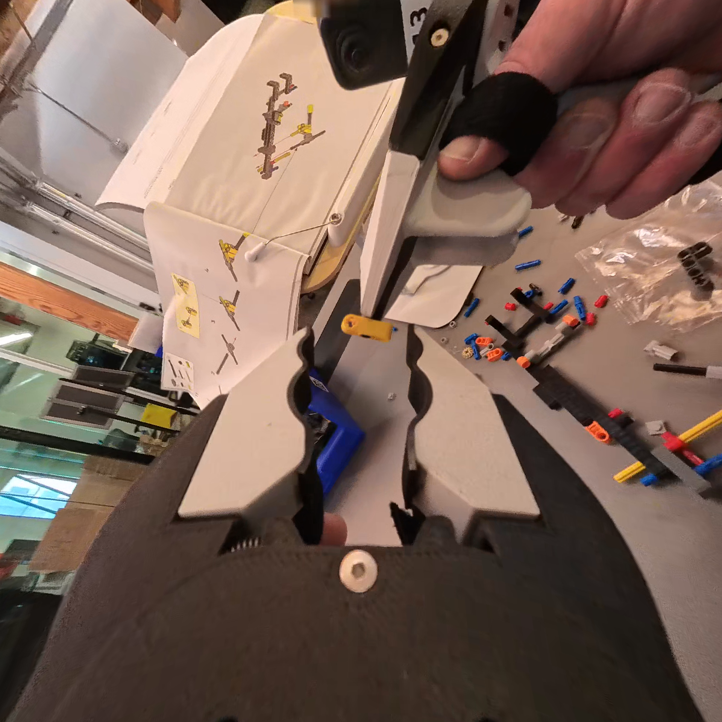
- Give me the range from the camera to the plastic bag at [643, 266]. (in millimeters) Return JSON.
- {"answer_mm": 234}
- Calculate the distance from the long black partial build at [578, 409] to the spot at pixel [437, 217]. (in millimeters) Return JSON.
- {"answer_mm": 187}
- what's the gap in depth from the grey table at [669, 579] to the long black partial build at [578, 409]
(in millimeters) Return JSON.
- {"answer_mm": 56}
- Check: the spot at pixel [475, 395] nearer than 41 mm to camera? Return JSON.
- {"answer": false}
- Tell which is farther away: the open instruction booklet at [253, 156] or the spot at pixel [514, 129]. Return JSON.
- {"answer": "open instruction booklet at [253, 156]"}
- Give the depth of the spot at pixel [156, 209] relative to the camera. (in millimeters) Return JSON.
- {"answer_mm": 320}
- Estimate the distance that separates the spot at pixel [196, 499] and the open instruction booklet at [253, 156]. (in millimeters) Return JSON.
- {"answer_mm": 371}
